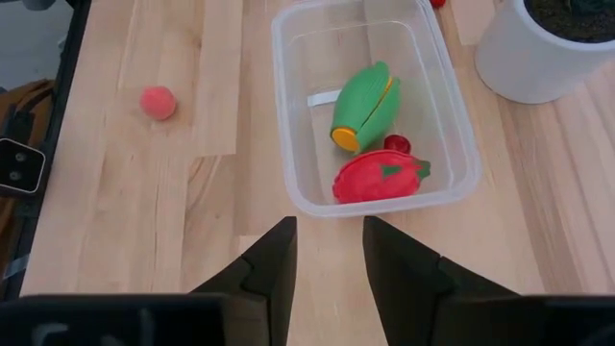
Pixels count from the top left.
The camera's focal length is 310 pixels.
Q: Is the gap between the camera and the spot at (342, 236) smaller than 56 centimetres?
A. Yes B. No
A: A. Yes
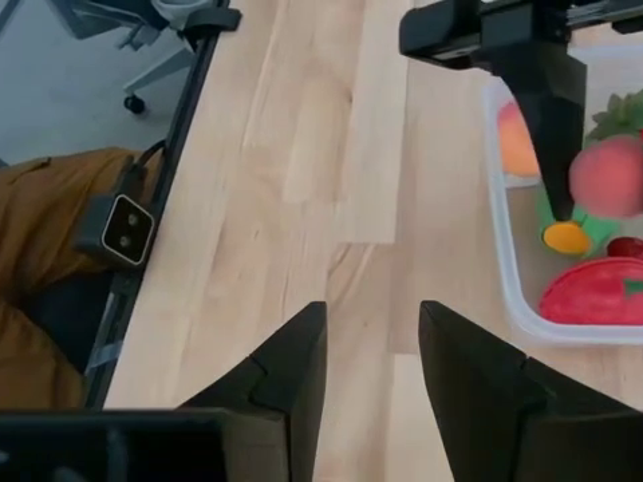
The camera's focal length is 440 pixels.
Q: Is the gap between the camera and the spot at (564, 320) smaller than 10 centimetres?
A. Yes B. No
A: B. No
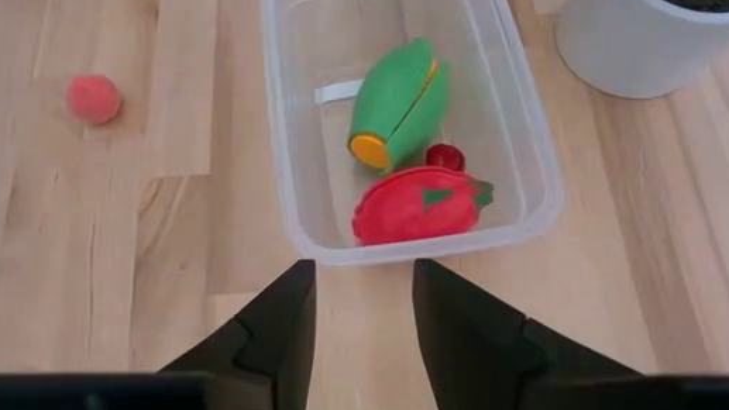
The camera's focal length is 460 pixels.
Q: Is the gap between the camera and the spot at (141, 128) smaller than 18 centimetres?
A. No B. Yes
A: A. No
